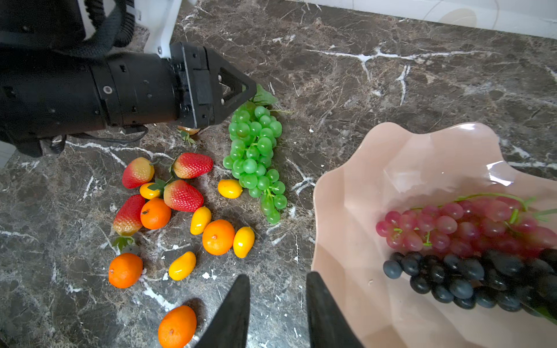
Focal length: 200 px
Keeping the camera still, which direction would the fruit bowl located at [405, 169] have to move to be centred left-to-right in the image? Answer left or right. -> left
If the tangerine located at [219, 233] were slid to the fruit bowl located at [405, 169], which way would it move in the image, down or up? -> up
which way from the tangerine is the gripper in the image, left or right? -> right
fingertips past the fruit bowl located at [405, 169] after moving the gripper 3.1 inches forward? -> no
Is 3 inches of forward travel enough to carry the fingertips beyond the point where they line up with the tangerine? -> no
